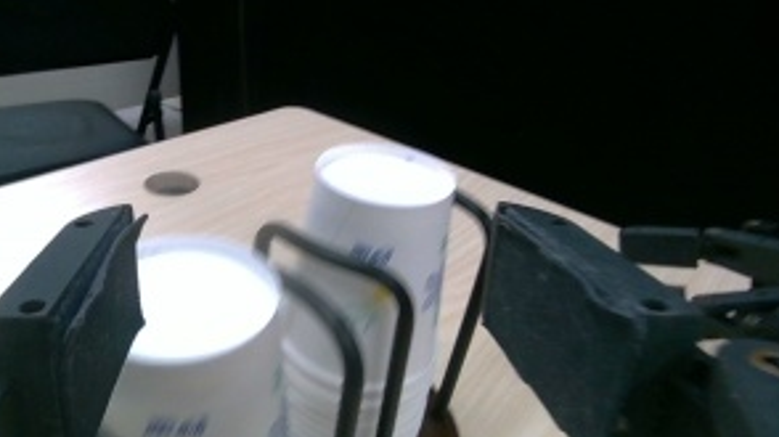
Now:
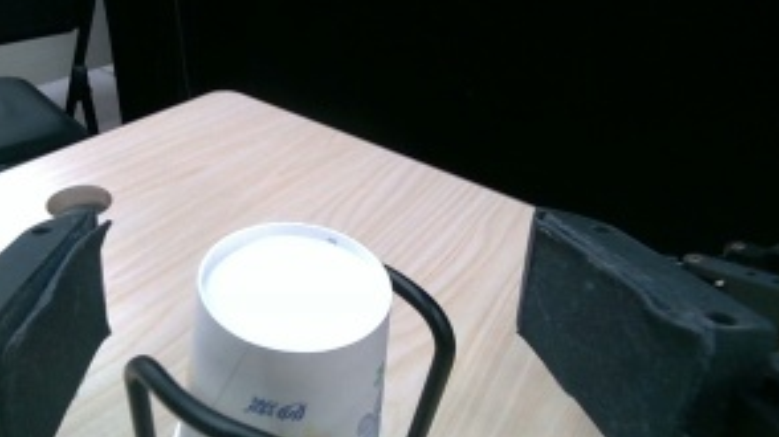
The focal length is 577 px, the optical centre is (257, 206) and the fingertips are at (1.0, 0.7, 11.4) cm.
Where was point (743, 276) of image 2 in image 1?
[755, 243]
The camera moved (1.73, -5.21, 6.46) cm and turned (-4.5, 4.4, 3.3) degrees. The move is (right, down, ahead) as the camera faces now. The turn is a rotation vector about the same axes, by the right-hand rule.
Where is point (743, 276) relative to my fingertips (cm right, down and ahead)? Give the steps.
Match in image 1: (755, 243)
Lens distortion: small
Without the rotation = (755, 243) rotated by (4.5, -4.4, -3.3) degrees = (682, 171)
Parallax in y = 171 − 276 = -105 px
Pixels from centre = 171 − 206 = -35 px
Depth = (focal length × move down − pixels from centre × move ahead) / parallax = (577 × (-5.21) − (-35) × 6.46) / (-105) = (-3006.17 − (-226.1)) / (-105) = -2780.07 / (-105) = 26.5 cm
Right of the camera ≈ 22.6 cm
Down from the camera ≈ 3.2 cm
Offset = (right, down, depth) − fingertips = (22.6, 3.2, 26.5) − (1.0, 0.7, 11.4) = (21.6, 2.5, 15.1) cm
Between the fingers? no
